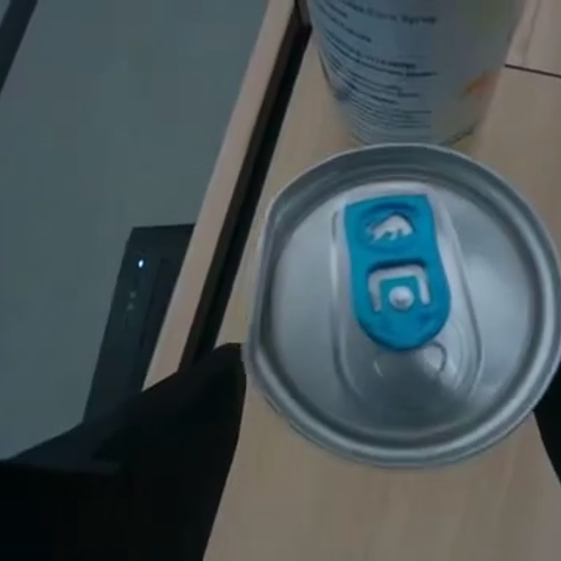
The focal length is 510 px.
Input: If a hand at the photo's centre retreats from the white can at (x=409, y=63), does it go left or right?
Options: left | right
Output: left
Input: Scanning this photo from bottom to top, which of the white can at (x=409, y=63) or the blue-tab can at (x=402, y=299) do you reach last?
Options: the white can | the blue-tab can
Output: the white can
